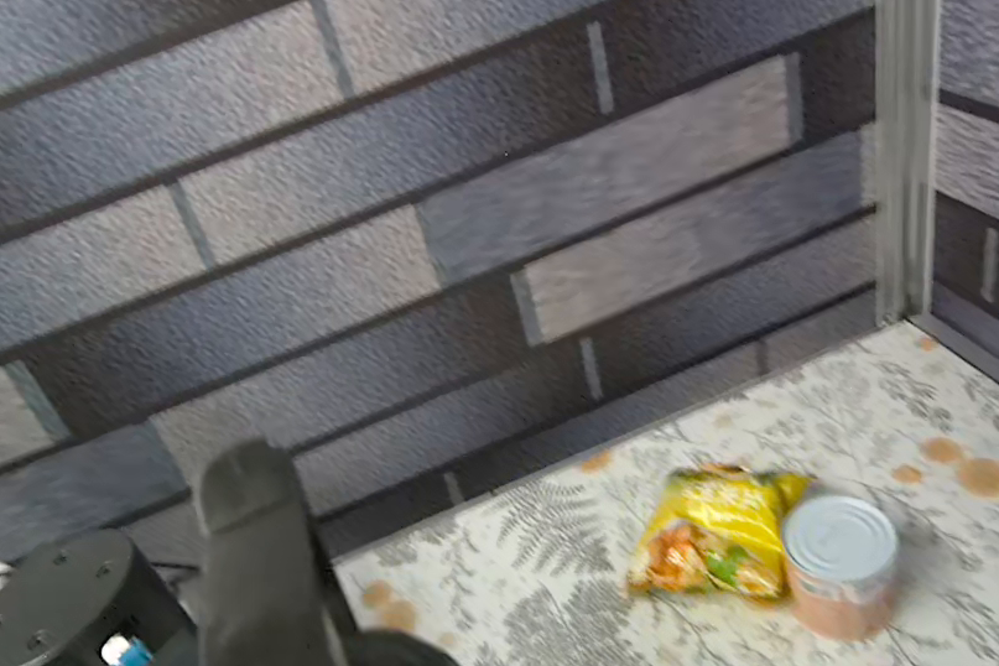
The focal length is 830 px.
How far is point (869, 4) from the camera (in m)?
0.73
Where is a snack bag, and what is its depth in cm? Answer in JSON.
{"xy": [714, 534], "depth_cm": 63.7}
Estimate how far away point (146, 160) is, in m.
0.63
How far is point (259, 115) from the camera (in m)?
0.64
